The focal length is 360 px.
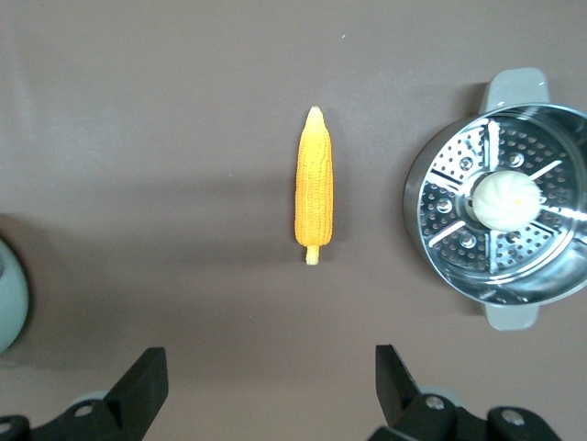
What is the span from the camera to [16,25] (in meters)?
0.48

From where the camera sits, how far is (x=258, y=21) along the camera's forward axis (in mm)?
458

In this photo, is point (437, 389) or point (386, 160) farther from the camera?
point (437, 389)

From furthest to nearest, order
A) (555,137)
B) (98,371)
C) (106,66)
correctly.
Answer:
(98,371) → (106,66) → (555,137)

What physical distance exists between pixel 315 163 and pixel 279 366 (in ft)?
1.04

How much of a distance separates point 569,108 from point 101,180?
23.39 inches

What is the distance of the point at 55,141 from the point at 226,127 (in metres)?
0.25

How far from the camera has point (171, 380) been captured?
570 millimetres

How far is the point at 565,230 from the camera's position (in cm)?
46.8

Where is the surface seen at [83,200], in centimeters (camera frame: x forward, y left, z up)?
(52.3, 31.6, 3.1)

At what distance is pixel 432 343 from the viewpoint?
20.57 inches

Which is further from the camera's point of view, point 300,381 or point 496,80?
point 300,381

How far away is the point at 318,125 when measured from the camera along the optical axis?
45.2 cm

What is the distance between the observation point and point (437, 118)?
0.46 m

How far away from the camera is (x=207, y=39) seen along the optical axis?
467mm

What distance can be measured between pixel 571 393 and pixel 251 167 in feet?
1.88

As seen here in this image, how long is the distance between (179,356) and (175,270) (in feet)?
0.47

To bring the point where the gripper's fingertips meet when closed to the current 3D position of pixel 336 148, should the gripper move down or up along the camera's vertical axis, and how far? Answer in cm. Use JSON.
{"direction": "up", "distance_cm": 15.9}

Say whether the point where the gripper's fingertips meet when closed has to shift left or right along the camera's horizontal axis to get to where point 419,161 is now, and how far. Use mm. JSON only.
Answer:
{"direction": "right", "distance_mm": 169}

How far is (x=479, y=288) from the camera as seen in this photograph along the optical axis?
465 millimetres

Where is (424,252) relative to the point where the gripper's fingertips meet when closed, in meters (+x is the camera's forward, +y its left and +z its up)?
(0.267, -0.167, 0.023)

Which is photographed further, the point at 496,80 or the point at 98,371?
the point at 98,371

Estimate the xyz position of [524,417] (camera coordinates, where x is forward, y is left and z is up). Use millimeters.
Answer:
(93, -61, -52)

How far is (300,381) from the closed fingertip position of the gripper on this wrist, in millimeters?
432

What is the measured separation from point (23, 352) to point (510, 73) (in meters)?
0.81

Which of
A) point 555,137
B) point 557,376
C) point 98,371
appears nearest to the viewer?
point 555,137

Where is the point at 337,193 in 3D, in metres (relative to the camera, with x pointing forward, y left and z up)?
(0.493, -0.058, 0.039)
